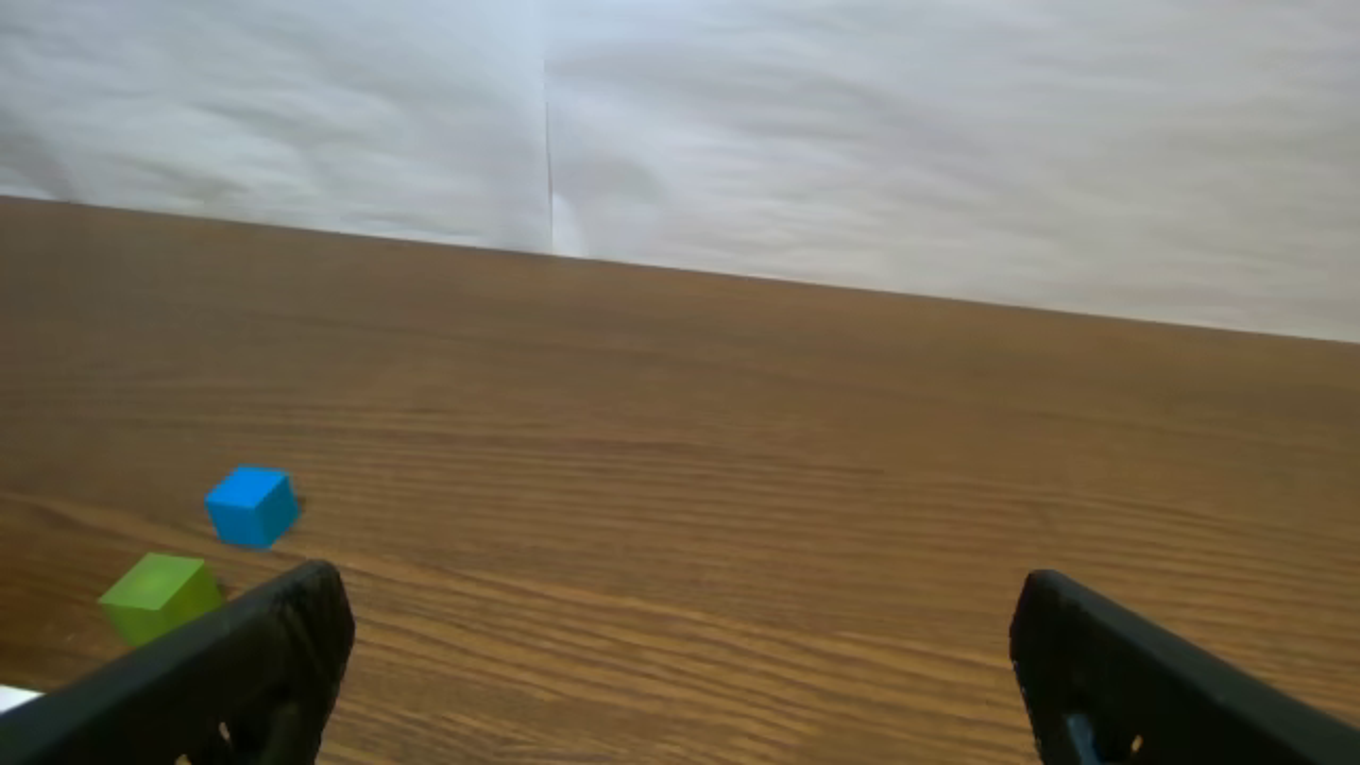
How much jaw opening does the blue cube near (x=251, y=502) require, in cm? approximately 4.1 cm
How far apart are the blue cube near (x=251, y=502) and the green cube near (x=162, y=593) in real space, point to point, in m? approximately 0.058 m
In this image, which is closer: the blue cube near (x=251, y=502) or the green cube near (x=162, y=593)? the green cube
